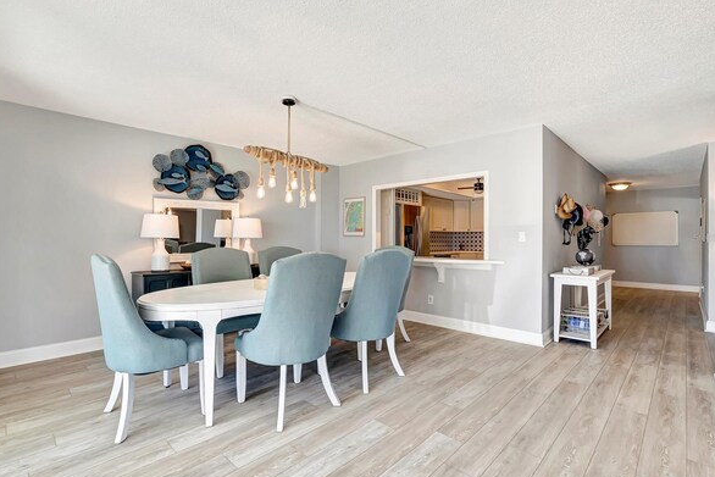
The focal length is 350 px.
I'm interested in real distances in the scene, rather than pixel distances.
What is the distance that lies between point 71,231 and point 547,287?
484cm

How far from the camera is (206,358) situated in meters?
2.08

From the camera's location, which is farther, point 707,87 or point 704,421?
point 707,87

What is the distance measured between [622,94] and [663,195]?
6655 millimetres

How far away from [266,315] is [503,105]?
105 inches

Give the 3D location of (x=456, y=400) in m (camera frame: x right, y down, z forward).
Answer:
(0.68, 1.11, 2.44)

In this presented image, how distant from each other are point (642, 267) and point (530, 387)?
7.32 meters

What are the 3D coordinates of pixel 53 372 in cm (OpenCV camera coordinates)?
(-251, 111, 282)

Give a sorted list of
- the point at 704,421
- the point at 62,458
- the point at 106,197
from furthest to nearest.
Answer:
the point at 106,197 → the point at 704,421 → the point at 62,458

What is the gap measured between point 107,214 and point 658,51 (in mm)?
4677

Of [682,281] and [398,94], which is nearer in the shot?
[398,94]

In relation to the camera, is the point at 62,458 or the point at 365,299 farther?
the point at 365,299

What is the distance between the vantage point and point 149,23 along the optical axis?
1.89m

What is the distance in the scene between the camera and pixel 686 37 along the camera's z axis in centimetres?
209

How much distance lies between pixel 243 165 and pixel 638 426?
446 cm

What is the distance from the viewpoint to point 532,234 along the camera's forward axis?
147 inches

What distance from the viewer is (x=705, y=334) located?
4168mm

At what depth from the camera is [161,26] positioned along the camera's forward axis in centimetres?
191

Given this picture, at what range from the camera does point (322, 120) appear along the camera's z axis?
3.46 m

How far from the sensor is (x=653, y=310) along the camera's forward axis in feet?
18.2

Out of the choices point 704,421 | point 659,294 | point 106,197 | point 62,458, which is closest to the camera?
point 62,458

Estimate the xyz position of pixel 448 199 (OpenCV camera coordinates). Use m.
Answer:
(1.96, -0.85, 7.68)

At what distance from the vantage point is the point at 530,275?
377 cm
